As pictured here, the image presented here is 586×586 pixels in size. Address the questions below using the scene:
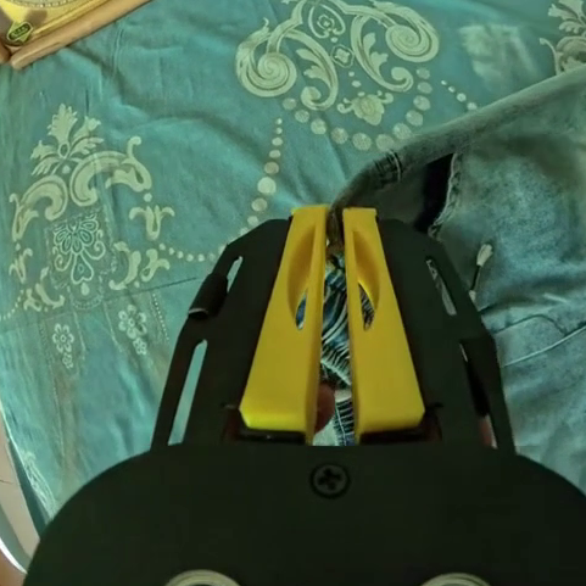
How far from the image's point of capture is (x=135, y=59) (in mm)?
383

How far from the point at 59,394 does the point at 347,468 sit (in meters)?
0.505

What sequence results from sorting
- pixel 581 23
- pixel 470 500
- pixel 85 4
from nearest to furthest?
1. pixel 470 500
2. pixel 581 23
3. pixel 85 4

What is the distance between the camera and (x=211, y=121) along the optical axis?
371 mm

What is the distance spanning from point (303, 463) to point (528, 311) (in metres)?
0.350

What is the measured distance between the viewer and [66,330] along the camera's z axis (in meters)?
0.410

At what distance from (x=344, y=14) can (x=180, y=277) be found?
389 millimetres

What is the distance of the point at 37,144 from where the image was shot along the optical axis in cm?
41.4

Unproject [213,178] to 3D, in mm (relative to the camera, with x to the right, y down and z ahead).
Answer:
(-93, -128, 373)

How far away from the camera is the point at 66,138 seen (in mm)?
404

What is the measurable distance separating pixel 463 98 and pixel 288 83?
21.4 centimetres

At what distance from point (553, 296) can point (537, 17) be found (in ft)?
1.302

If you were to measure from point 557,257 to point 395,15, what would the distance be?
36.3cm

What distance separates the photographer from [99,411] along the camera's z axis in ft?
1.330

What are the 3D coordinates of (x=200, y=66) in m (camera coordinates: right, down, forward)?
(-0.128, -0.284, 0.370)

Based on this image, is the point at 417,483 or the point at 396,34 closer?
the point at 417,483

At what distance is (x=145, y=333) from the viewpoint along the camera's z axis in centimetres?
39.1

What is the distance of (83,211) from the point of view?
1.318ft

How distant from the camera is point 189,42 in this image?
0.371m

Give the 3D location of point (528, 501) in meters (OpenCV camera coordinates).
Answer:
(0.039, 0.039, 0.046)

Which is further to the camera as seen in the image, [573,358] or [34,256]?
[34,256]

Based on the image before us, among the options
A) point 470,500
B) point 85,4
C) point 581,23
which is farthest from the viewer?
point 85,4
